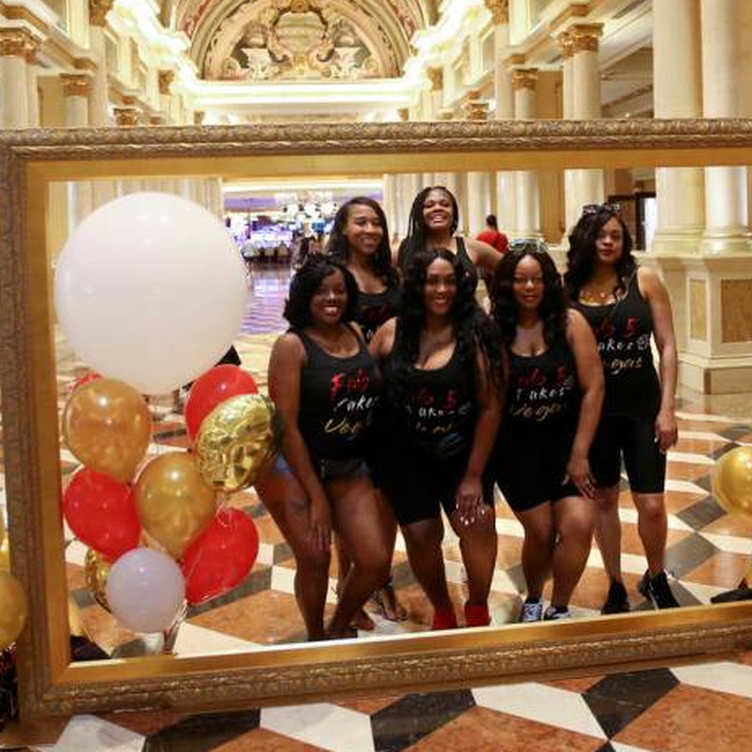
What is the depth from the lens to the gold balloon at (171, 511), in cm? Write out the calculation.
Edge pixels: (177, 449), (177, 560)
Actual span across the view ≈ 33.9 cm
Apparent span = 560 - 449 = 111 px
Focal length ≈ 940 px
Depth = focal length · actual span / apparent span = 940 · 33.9 / 111 = 287.1 cm
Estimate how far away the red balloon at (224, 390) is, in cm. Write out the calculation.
Edge pixels: (186, 432), (256, 382)
Actual span across the view ≈ 29.5 cm
Apparent span = √((256 - 186)² + (432 - 382)²) = 86 px
Depth = focal length · actual span / apparent span = 940 · 29.5 / 86 = 322.4 cm
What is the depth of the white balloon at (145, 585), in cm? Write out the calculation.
Edge pixels: (143, 546), (143, 634)
Actual span across the view ≈ 26.5 cm
Apparent span = 634 - 546 = 88 px
Depth = focal length · actual span / apparent span = 940 · 26.5 / 88 = 283.1 cm
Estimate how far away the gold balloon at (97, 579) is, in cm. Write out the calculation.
Edge pixels: (90, 548), (106, 610)
Actual span across the view ≈ 20.4 cm
Apparent span = √((106 - 90)² + (610 - 548)²) = 64 px
Depth = focal length · actual span / apparent span = 940 · 20.4 / 64 = 299.6 cm
